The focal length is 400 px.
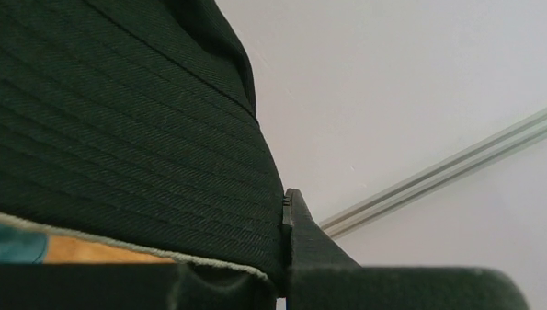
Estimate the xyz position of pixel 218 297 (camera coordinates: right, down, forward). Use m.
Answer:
(-0.006, 0.016, 0.044)

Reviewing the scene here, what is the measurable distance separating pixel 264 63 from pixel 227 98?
42.8 centimetres

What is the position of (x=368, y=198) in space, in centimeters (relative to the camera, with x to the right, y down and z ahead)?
(17.3, 7.8, 70.9)

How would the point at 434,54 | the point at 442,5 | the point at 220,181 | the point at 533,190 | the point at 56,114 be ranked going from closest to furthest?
the point at 56,114 < the point at 220,181 < the point at 442,5 < the point at 434,54 < the point at 533,190

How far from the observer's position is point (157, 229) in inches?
2.78

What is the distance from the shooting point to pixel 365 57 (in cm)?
52.0

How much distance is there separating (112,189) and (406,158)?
638 mm

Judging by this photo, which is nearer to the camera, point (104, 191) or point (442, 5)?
point (104, 191)

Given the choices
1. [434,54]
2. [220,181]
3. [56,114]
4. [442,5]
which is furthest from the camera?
[434,54]

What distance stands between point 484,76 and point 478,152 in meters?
0.137

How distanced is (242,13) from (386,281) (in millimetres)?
471

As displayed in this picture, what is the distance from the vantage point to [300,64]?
51.9cm

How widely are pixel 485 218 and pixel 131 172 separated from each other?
0.629 metres

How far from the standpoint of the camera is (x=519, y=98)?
588 millimetres

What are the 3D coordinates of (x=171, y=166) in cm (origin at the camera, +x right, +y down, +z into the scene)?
(-2.0, 0.2, 7.9)

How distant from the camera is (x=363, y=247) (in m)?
0.687

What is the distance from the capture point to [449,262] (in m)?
0.584

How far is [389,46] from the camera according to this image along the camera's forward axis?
0.512m

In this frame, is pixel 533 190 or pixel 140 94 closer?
pixel 140 94

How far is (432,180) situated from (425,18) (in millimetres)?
288

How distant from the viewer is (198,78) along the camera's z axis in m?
0.092

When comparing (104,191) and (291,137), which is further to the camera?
(291,137)

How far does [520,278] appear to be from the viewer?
1.689 feet
